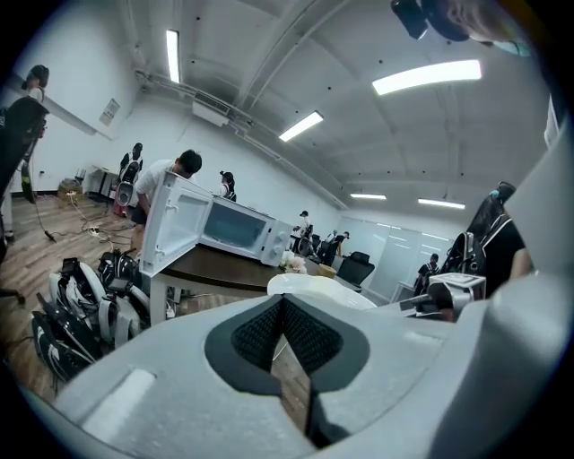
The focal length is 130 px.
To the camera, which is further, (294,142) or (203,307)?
(294,142)

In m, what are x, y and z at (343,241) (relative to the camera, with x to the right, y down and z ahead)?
(2.327, 0.527, 5.113)

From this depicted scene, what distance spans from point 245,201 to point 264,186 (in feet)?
2.437

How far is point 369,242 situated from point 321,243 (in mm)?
1751

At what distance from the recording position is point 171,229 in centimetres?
29.3

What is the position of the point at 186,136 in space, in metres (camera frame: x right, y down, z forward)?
(-2.604, -2.416, 2.686)

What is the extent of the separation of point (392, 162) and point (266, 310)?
15.523 ft

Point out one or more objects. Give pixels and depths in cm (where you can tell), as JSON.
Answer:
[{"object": "microwave", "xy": [239, 229], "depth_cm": 67.7}, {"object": "dish", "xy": [319, 285]}]

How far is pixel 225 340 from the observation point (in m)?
0.049

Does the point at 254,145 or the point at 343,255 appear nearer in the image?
the point at 254,145

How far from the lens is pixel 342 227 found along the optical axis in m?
5.397

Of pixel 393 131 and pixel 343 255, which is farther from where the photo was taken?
pixel 343 255

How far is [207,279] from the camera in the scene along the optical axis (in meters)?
0.384

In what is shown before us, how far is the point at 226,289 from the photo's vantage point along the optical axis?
16.52 inches

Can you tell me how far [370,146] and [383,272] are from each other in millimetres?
3756

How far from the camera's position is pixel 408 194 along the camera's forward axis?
3695 millimetres

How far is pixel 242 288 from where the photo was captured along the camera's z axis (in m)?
0.445

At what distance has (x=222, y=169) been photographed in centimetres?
337.5
